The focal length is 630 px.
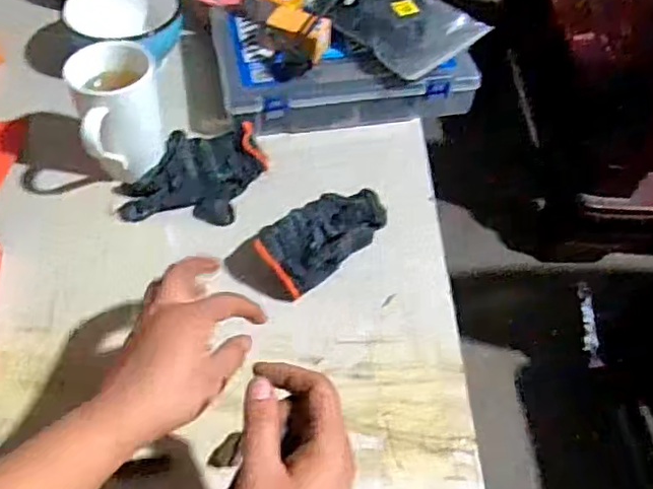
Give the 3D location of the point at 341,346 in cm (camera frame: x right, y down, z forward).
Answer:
(1.4, 9.2, 57.1)

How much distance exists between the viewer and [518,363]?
1056mm

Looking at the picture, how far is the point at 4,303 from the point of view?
0.564 meters

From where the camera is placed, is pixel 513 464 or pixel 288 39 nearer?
pixel 288 39

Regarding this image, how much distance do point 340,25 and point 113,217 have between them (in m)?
0.335

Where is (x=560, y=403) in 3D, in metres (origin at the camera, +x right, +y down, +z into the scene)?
(0.405, 0.275, 1.104)

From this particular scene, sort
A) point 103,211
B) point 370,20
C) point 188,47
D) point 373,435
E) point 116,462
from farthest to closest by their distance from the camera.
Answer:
1. point 188,47
2. point 370,20
3. point 103,211
4. point 373,435
5. point 116,462

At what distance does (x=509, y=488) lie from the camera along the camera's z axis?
941mm

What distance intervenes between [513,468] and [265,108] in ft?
2.126

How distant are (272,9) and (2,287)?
16.46 inches

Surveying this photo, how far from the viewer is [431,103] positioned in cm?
73.1

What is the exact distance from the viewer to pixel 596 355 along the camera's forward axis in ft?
3.460

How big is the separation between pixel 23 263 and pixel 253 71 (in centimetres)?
31.4

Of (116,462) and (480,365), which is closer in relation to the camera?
(116,462)

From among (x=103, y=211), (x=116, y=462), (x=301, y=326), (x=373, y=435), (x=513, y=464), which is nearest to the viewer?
(x=116, y=462)

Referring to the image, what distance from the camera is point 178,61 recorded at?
81.8cm

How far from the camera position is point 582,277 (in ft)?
3.589

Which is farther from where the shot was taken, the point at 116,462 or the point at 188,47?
the point at 188,47

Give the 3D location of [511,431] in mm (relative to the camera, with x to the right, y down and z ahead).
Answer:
(283, 287, 975)

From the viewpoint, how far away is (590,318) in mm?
1073

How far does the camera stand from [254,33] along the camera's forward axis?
0.745 meters

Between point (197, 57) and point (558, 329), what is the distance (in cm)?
76.8

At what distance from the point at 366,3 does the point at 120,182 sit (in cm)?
34.3
